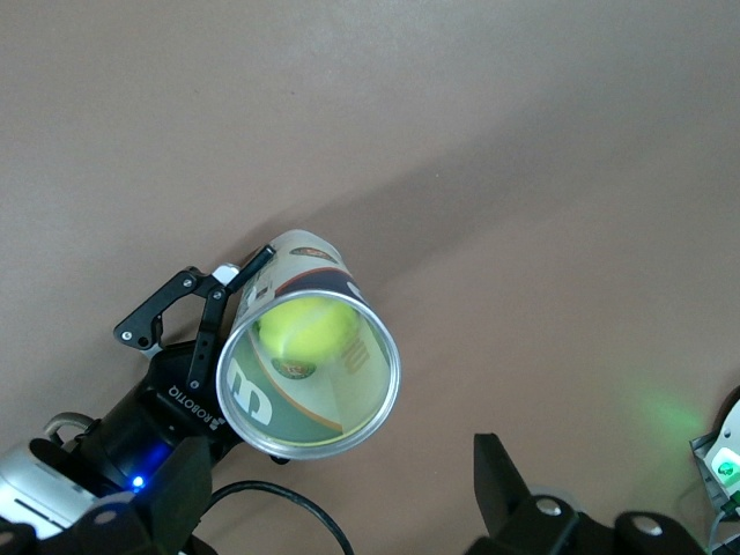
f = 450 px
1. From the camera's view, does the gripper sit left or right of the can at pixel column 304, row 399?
right
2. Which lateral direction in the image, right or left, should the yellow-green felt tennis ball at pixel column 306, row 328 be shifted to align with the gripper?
right
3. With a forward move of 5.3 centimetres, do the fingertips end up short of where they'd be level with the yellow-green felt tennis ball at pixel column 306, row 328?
yes
